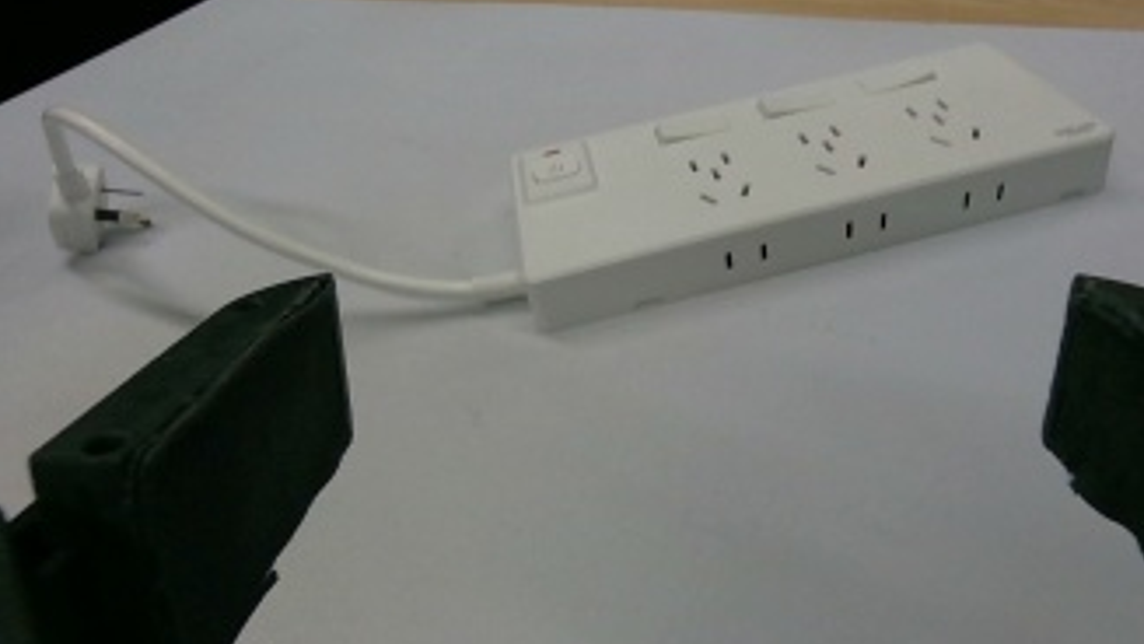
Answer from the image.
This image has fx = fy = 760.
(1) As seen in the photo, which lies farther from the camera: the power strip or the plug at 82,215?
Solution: the plug
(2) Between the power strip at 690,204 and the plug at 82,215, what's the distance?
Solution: 28.1 cm
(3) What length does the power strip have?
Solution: 21.0 cm
